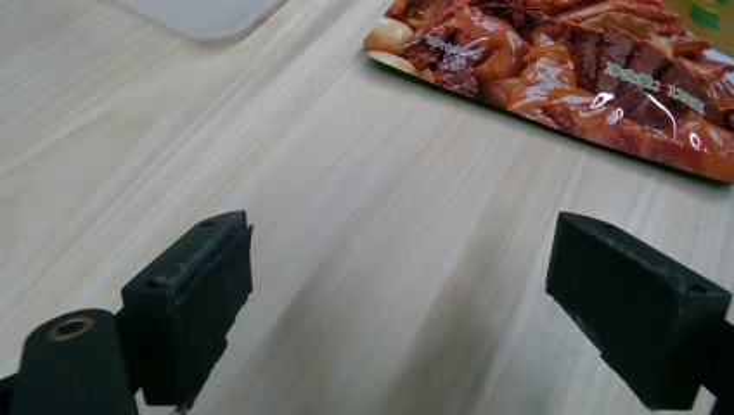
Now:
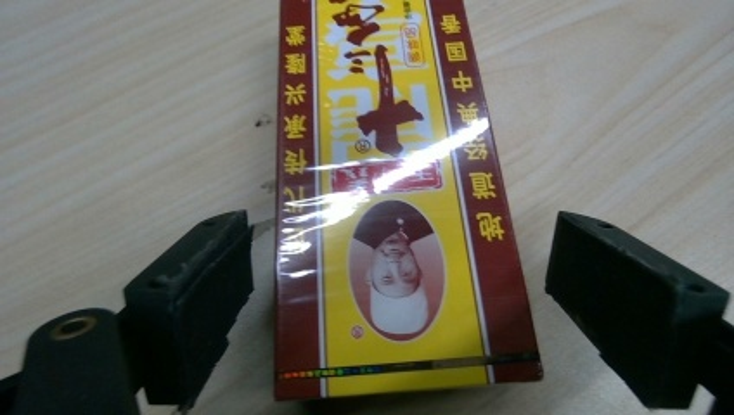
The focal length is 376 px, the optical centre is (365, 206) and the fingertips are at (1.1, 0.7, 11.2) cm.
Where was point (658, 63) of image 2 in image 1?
[136, 157]
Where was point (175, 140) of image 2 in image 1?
out of view
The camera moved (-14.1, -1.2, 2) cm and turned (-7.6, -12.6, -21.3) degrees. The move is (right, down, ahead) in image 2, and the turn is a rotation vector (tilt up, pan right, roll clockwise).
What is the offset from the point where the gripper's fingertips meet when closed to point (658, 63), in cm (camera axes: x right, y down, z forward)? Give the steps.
In image 1: (136, 157)
Lens distortion: small
Without the rotation = (136, 157) rotated by (7.6, 12.6, 21.3) degrees = (269, 51)
Shift in x = 269 - 658 = -389 px
Pixels from centre = 269 - 365 = -96 px
Depth = (focal length * move right - pixels from centre * move ahead) / shift = (376 * (-14.1) - (-96) * 2) / (-389) = (-5301.6 - (-192)) / (-389) = -5109.6 / (-389) = 13.1 cm
Right of the camera = (x - centre x) * depth / focal length = (658 - 365) * 13.1 / 376 = 10.2 cm
Down from the camera = (y - centre y) * depth / focal length = (63 - 206) * 13.1 / 376 = -5.0 cm
Offset = (right, down, depth) - fingertips = (10.2, -5.0, 13.1) - (1.1, 0.7, 11.2) = (9.1, -5.7, 1.9) cm
If I closed now, would that point be between the fingertips? no
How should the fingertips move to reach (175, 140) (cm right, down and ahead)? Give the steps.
In image 1: out of view, so can't triangulate
Depth ≈ 13.4 cm
Right of the camera = (x - centre x) * depth / focal length = (175 - 365) * 13.4 / 376 = -6.8 cm
Down from the camera = (y - centre y) * depth / focal length = (140 - 206) * 13.4 / 376 = -2.4 cm
Offset = (right, down, depth) - fingertips = (-6.8, -2.4, 13.4) - (1.1, 0.7, 11.2) = (-7.9, -3.1, 2.2) cm
If I closed now, would that point be between the fingertips? no
